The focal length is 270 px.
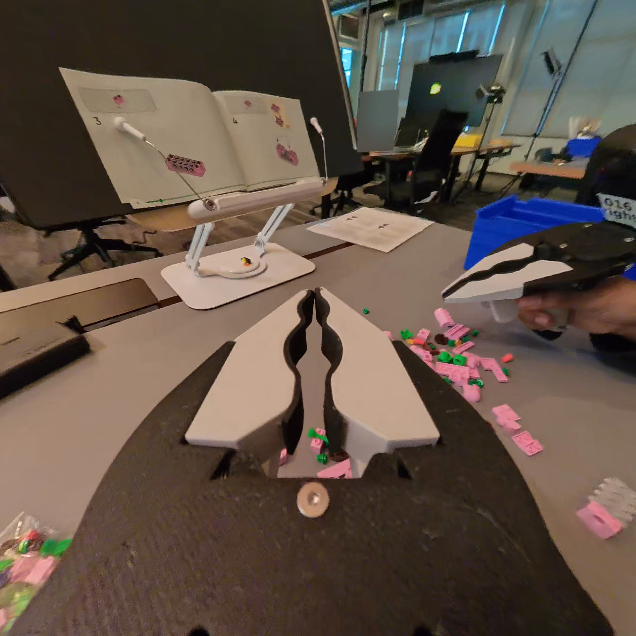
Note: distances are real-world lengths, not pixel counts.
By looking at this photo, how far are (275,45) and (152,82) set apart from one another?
18.4 centimetres

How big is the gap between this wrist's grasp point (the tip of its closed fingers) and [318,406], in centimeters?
13.6

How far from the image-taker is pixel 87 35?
0.710 feet

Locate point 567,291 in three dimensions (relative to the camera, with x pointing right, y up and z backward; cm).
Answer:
(23.9, 2.5, -25.6)

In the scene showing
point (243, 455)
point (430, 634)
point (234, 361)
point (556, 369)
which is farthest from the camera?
point (556, 369)

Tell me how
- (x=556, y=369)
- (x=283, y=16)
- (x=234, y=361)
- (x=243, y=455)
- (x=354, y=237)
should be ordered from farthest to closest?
1. (x=354, y=237)
2. (x=283, y=16)
3. (x=556, y=369)
4. (x=234, y=361)
5. (x=243, y=455)

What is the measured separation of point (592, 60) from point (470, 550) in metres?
7.90

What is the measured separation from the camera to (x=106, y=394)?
252mm

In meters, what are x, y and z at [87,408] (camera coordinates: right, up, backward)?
(-0.206, -0.081, -0.238)

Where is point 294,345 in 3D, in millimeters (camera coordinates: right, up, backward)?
(-8, -10, -98)

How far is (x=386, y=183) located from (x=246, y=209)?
2.15 m

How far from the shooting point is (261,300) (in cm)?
39.1

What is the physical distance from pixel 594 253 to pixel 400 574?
1.020 feet

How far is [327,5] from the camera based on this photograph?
0.40 metres

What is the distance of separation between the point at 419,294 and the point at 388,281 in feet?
0.19

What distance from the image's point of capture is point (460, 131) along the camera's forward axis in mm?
2023

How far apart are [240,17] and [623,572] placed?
581mm

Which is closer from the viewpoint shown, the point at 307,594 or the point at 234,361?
the point at 307,594

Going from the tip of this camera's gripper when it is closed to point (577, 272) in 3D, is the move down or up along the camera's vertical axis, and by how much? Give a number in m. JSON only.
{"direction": "up", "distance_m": 0.025}

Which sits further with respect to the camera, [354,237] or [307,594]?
[354,237]

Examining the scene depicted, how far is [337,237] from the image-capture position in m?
0.61

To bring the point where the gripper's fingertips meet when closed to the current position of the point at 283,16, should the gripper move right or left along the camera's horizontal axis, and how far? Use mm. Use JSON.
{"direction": "left", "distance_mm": 44}

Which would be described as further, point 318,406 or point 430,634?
point 318,406

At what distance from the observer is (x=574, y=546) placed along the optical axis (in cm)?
17.0

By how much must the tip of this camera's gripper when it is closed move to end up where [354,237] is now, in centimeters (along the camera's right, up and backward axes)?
(8.4, 17.1, -46.1)

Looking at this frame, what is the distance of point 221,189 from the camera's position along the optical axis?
29.2cm

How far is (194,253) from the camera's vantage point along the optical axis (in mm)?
390
